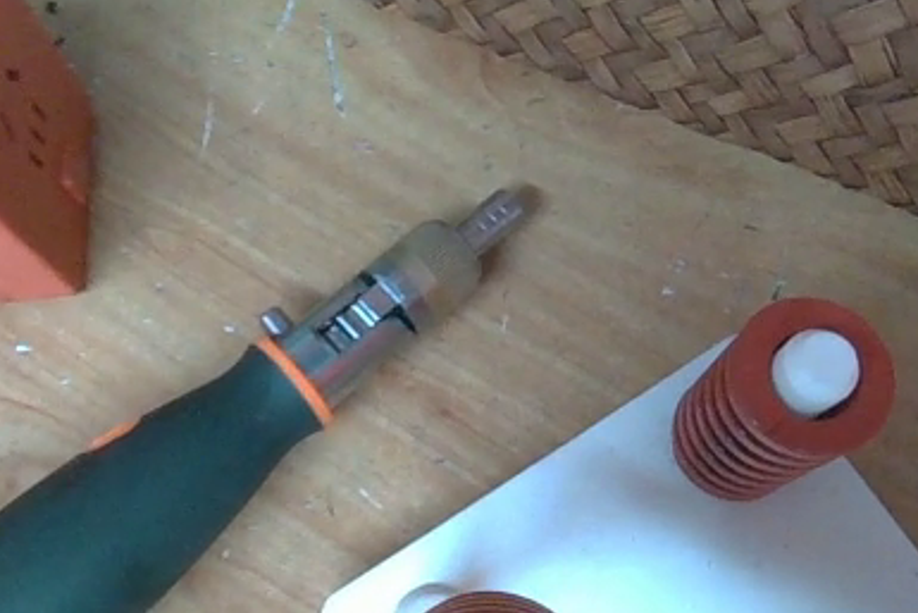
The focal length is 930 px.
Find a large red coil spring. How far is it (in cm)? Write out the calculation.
Location: (742, 444)
Endpoints: (727, 349), (835, 457)
Size in pixels = sqrt((835 - 727)^2 + (457 - 349)^2) = 153 px
Actual size: about 2.7 cm
Distance = focal length * actual size / size in pixels = 930 * 2.7 / 153 = 16.4 cm
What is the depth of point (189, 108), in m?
0.256
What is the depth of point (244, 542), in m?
0.220
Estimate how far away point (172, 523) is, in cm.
19.4
